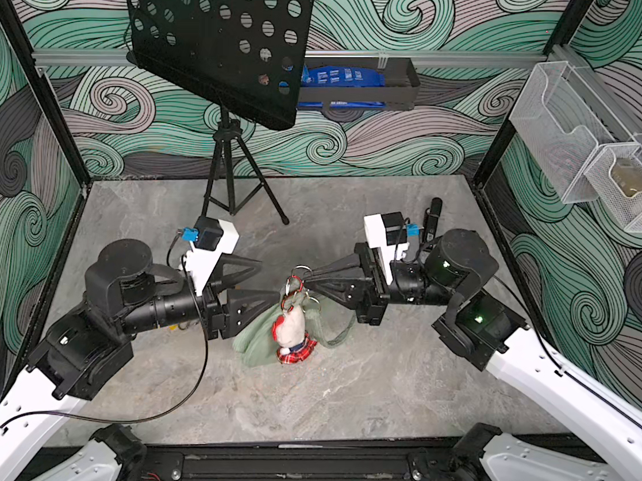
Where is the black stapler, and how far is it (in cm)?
(433, 213), 110.4 cm
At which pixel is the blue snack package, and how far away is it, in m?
(324, 76), 0.937 m
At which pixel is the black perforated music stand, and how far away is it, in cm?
(228, 18), 68.1 cm
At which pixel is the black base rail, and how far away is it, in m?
(373, 471), 0.759 m
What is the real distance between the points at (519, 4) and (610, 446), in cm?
84.2
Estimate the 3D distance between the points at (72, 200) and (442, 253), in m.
1.060
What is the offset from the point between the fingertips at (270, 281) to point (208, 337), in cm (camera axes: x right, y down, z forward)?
-7.6, 5.9, -5.6
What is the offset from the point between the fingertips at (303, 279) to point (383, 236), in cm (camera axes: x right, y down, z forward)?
8.9, -6.3, -7.4
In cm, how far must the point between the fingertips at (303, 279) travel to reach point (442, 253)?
18.1
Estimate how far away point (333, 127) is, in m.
1.158
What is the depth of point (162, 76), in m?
0.822
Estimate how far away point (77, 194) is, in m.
1.255
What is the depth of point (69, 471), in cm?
57.5
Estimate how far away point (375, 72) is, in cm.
96.4
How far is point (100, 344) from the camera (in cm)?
45.1
